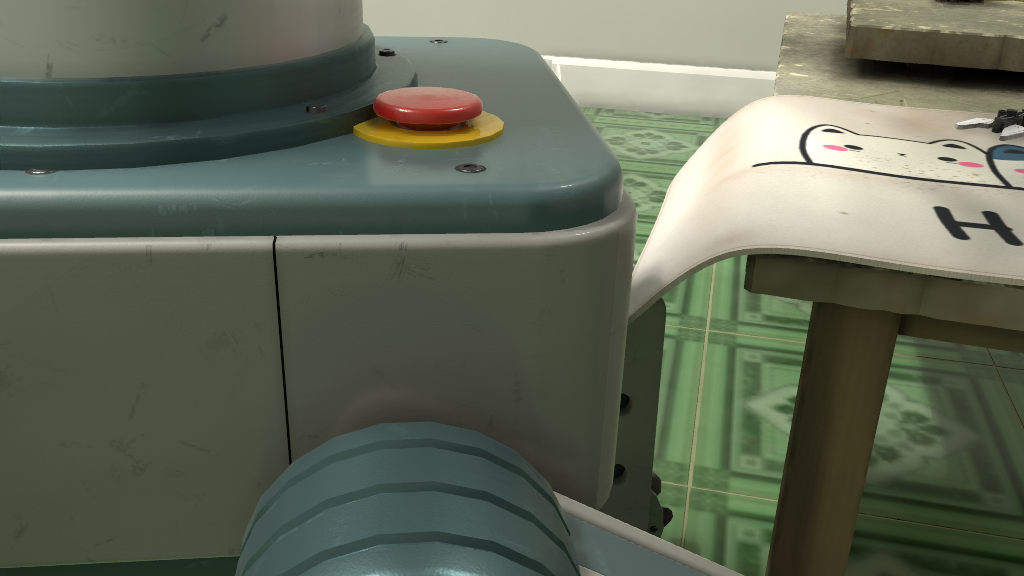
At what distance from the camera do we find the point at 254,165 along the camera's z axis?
0.253 meters

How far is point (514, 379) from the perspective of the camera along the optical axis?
10.26 inches

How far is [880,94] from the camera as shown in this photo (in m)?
0.705

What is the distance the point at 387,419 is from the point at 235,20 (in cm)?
12.0

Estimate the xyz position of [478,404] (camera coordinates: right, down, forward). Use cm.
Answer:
(-0.9, 3.3, 26.3)

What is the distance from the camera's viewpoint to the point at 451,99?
28.7 centimetres

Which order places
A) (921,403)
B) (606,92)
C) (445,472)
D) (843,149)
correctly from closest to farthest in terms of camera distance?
(445,472) → (843,149) → (921,403) → (606,92)

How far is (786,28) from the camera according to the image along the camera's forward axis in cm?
98.2

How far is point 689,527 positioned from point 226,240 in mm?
583

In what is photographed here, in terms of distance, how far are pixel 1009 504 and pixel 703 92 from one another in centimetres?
128.8

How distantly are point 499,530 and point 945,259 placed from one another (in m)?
0.275

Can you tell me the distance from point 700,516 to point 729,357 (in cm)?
28.0

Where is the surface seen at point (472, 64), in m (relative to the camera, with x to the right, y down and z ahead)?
(-0.016, -0.092, 0.388)

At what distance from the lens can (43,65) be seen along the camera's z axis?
0.822 ft

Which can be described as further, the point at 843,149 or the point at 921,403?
the point at 921,403

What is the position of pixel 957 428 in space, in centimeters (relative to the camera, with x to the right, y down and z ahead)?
(41.8, 13.2, 88.3)

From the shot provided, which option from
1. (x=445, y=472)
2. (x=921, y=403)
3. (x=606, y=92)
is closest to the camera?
(x=445, y=472)

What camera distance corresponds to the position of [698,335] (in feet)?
3.424

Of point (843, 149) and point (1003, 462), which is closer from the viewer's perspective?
point (843, 149)

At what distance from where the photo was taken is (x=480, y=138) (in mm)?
279

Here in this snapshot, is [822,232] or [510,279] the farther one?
[822,232]

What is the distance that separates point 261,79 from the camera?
272 millimetres

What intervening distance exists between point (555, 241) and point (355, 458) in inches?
2.95
